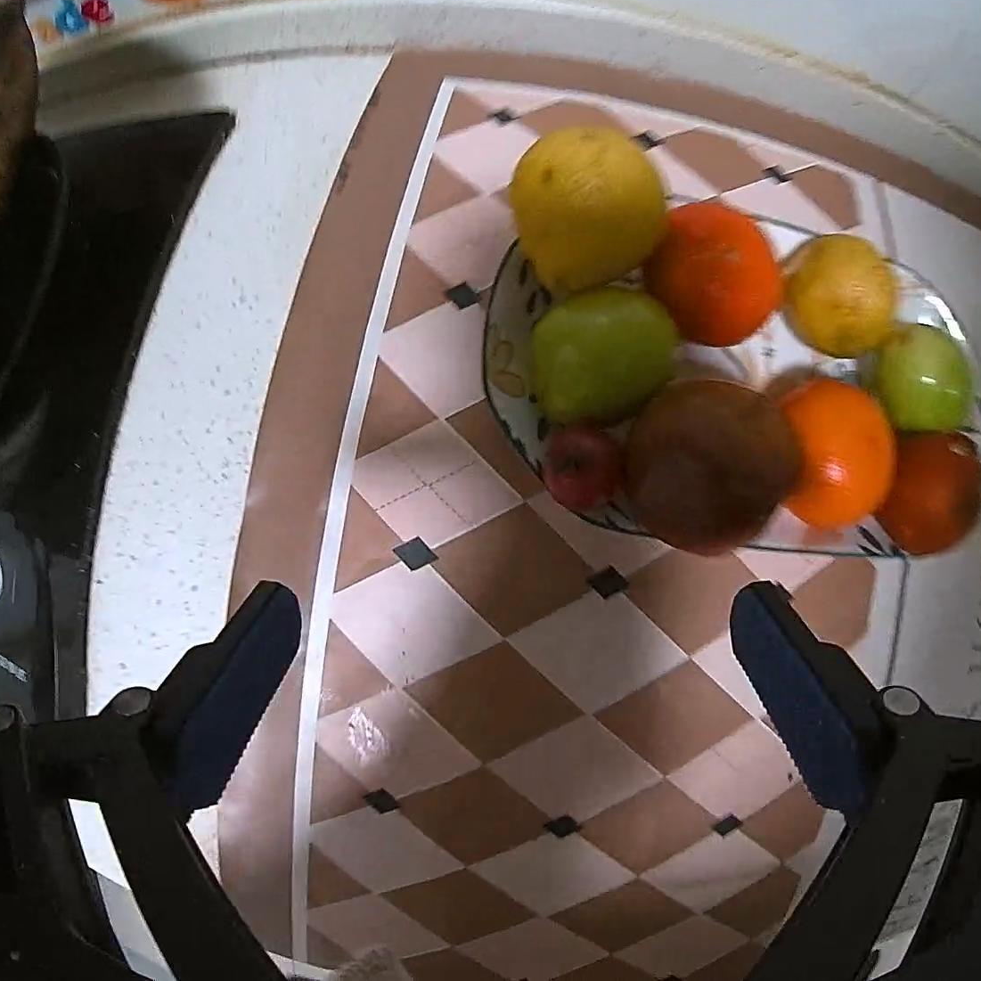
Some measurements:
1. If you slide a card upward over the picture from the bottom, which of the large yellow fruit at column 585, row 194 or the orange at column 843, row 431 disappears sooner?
the orange
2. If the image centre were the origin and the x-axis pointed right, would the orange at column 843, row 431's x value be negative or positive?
positive
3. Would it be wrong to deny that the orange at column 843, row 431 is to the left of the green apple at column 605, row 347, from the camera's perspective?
no
